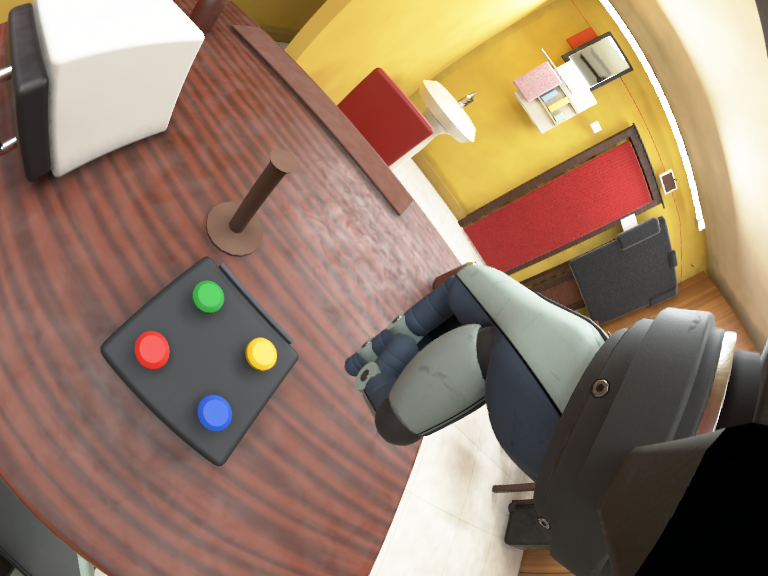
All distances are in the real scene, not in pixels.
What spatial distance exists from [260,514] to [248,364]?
189 mm

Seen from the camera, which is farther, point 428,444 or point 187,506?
point 428,444

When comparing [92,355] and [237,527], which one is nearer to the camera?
[92,355]

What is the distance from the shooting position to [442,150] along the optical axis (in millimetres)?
2986

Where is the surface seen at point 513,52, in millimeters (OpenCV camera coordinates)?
(1294, -2353, 2057)

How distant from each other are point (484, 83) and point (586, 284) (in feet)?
8.294

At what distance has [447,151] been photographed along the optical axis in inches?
117.03

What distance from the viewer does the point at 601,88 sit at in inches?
74.29

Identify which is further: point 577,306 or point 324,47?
point 577,306

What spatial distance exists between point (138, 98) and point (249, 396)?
385 millimetres

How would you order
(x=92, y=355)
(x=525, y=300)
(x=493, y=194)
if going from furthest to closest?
(x=493, y=194), (x=92, y=355), (x=525, y=300)

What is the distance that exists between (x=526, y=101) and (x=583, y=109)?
0.583 meters

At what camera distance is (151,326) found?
0.209 m

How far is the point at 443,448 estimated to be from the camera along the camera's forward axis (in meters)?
1.677

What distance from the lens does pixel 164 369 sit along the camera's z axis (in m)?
0.205

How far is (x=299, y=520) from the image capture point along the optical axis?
0.910 ft

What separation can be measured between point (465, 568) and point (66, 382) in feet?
7.868

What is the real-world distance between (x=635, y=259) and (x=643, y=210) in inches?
22.46

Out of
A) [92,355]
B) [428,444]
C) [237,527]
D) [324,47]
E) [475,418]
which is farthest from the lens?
[475,418]

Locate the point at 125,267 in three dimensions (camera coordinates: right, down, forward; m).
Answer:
(-0.298, -0.024, 0.245)

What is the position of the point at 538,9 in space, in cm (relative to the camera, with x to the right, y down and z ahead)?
(148.1, -266.9, 160.5)

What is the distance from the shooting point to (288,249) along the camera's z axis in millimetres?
439

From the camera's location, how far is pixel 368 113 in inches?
47.72
